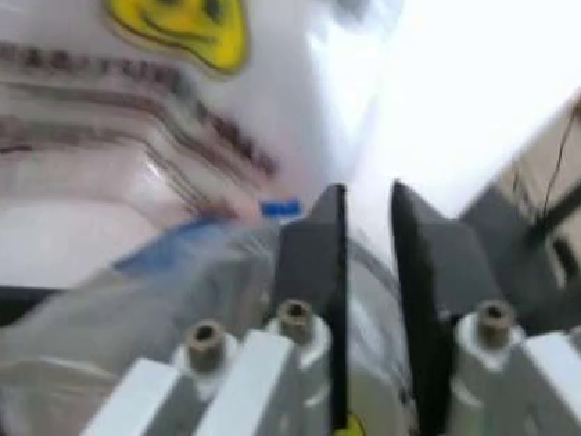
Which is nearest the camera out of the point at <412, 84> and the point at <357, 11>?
point at <357, 11>
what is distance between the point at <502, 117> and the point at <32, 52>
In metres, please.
0.491
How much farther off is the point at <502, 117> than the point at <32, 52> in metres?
0.243
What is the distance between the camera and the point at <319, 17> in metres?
0.302
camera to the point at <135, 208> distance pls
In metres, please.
0.434
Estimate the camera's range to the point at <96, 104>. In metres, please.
0.348
